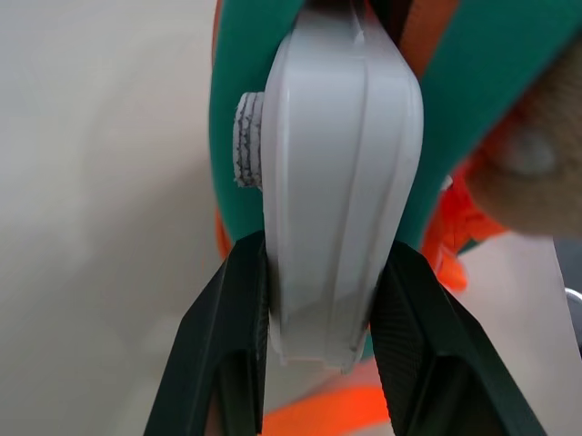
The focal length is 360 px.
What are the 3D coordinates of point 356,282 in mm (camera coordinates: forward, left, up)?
(74, -13, -13)

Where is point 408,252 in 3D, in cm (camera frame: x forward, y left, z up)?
(7.8, -2.6, -0.7)

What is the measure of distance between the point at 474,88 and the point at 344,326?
5.7 cm

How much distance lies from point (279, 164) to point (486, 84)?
4.2cm

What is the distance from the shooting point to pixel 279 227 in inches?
2.70

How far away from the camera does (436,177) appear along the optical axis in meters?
0.074

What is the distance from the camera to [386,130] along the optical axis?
0.060 metres

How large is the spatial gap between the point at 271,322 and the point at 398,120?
0.180ft

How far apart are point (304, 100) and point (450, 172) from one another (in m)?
0.036

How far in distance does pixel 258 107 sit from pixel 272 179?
0.63 inches

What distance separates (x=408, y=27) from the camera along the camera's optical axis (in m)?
0.068

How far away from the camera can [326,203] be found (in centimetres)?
6.5

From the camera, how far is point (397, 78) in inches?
2.46

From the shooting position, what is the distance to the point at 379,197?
0.209 feet

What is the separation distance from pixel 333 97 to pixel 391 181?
0.69 inches

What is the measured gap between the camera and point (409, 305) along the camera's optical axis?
63 millimetres

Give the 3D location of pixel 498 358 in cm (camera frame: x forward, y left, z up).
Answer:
(6.3, -3.7, -2.5)

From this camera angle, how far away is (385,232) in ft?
0.222
